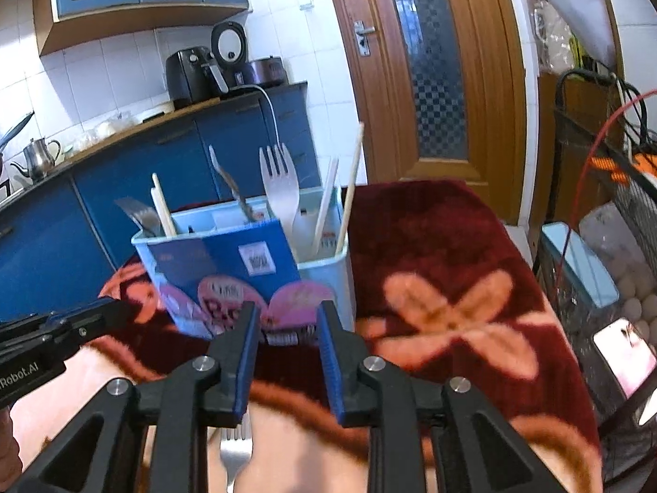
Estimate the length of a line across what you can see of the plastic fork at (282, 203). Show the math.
Actual span: about 2.3 cm
Opposite edges: (269, 206), (299, 200)
Apparent span = sqrt((299 - 269)^2 + (206 - 200)^2) = 31 px
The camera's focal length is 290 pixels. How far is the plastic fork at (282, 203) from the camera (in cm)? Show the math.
Depth = focal length * actual span / apparent span = 290 * 2.3 / 31 = 21.5 cm
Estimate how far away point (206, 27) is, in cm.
137.6
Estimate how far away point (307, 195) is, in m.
0.245
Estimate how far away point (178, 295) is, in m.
0.242
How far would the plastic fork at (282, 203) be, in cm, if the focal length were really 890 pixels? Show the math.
Depth = focal length * actual span / apparent span = 890 * 2.3 / 31 = 66.0 cm
